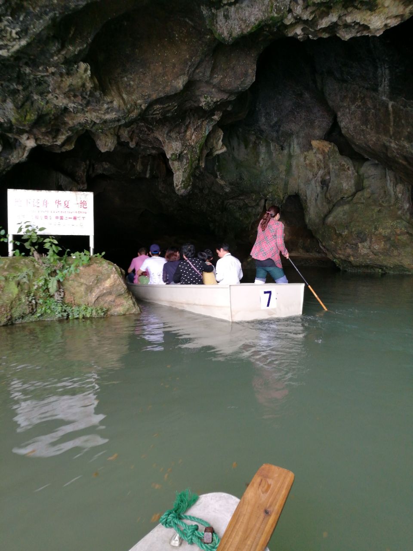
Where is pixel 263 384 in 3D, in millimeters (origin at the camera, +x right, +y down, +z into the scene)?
(526, 1010, 3527)

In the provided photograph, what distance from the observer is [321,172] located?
14.5 metres

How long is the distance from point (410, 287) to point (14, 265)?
9556 millimetres

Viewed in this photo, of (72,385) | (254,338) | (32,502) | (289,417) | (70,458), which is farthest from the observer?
(254,338)

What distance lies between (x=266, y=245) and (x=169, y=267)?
213 cm

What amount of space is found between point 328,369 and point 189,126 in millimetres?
7802

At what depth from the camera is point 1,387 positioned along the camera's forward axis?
3.52m

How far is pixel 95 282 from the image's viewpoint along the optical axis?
699 centimetres

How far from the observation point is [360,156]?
14328mm

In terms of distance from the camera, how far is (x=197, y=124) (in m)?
9.83

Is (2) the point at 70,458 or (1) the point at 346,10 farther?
(1) the point at 346,10

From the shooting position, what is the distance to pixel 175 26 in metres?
7.15

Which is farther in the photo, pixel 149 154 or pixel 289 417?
pixel 149 154

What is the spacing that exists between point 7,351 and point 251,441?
3.52 m

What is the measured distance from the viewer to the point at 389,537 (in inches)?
69.4

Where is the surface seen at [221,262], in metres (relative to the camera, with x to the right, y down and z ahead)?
(0.27, -0.24, 6.87)

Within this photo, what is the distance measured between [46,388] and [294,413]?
87.6 inches

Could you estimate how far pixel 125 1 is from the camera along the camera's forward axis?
6098 mm

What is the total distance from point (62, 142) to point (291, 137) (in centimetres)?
894

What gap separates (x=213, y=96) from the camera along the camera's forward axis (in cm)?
866

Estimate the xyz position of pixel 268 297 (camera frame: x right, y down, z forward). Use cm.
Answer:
(102, 36, 627)

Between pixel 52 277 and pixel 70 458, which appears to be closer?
pixel 70 458

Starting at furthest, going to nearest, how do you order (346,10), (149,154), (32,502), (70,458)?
1. (149,154)
2. (346,10)
3. (70,458)
4. (32,502)
